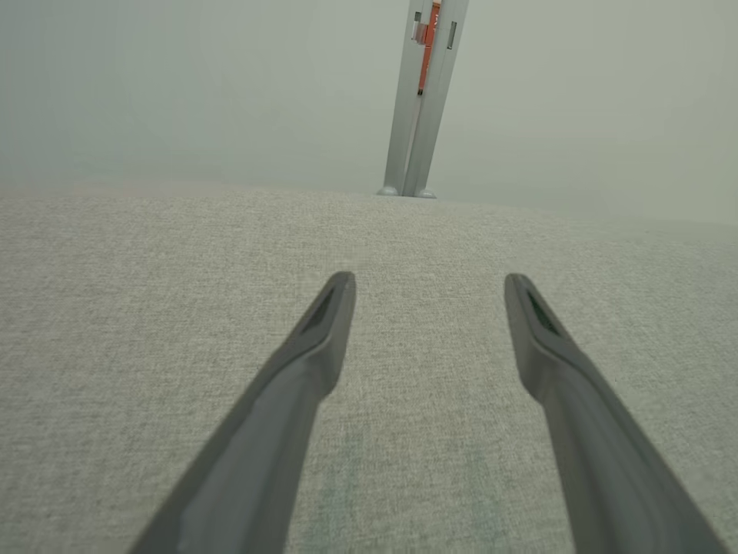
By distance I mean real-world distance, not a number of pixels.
Please give distance of pixel (x=545, y=241) from pixel (x=475, y=178).
=> 39.1 centimetres
So which is further, pixel (x=134, y=492) or pixel (x=260, y=192)?
=> pixel (x=260, y=192)
From this vantage point, how far off is pixel (x=295, y=412)?
=> 7.1 centimetres
Please report how much more distance separates the camera from pixel (x=545, y=241) than from pixel (x=152, y=264).
=> 7.7 centimetres
Camera-to-pixel (x=475, y=178) range?
=> 65.3 centimetres
Estimate the distance between the camera and pixel (x=479, y=245).
=> 27.1 centimetres
dist pixel (x=260, y=192) to pixel (x=295, y=412)?
=> 26.5 centimetres
